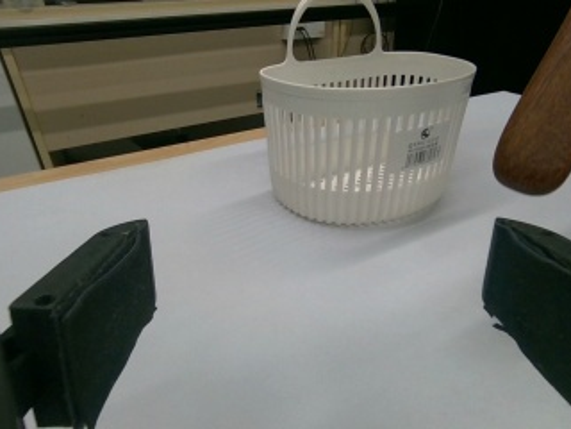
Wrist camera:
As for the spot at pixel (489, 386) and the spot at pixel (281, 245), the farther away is the spot at pixel (281, 245).
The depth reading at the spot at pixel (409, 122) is 24.6 cm.
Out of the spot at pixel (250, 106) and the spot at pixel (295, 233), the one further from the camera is the spot at pixel (250, 106).
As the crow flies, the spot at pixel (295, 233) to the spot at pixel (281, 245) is 1.8 cm.
